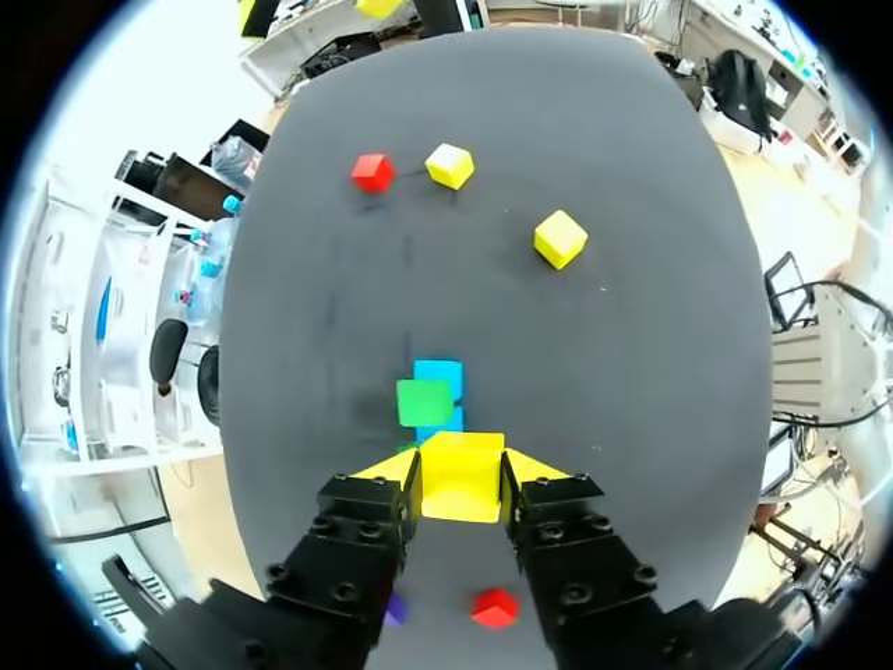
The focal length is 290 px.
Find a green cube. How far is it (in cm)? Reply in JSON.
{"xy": [423, 398], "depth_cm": 18.2}
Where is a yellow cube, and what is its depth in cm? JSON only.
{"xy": [451, 164], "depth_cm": 22.8}
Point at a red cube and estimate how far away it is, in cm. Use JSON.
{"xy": [373, 173], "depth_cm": 24.6}
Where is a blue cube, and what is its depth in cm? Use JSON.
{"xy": [429, 369], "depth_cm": 21.4}
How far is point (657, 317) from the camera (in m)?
0.21
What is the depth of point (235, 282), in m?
0.32
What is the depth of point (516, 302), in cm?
23.6
